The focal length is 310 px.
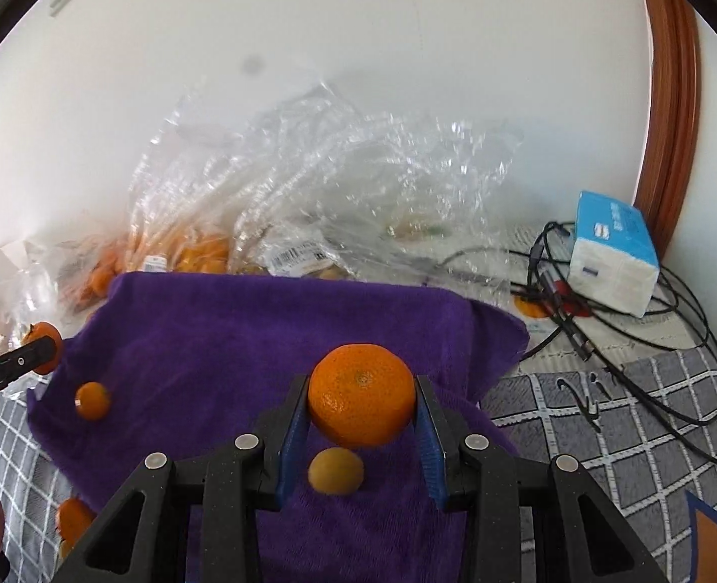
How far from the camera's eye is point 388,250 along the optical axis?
0.262m

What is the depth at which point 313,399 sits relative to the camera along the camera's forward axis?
0.101m

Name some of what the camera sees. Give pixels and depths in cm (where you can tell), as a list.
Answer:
- tissue pack (612, 259): 19.4 cm
- kumquat (336, 470): 13.0 cm
- small orange fruit (92, 401)

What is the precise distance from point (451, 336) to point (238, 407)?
0.144 metres

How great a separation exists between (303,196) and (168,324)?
0.175 m

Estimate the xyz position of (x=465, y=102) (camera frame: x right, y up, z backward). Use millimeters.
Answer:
(111, 200, -268)

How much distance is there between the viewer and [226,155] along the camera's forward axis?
28.1cm

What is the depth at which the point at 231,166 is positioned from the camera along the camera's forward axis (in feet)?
0.946

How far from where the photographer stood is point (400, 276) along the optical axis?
241 millimetres

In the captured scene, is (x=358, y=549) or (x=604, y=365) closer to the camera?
(x=358, y=549)

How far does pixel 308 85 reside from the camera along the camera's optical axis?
0.870ft

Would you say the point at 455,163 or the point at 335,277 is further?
the point at 335,277

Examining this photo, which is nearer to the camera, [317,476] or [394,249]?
[317,476]

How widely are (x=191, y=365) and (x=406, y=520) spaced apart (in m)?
0.190

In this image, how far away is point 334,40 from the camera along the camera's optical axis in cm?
23.5

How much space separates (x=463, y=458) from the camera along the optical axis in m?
0.070

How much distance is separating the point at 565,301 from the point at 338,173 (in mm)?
229

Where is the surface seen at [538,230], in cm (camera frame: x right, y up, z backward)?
(21.7, 7.6, -32.5)
